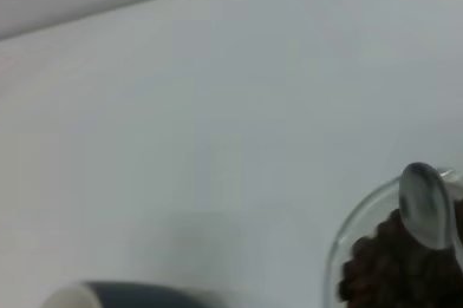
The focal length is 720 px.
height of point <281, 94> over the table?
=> About 0.000 meters
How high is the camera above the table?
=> About 0.306 meters
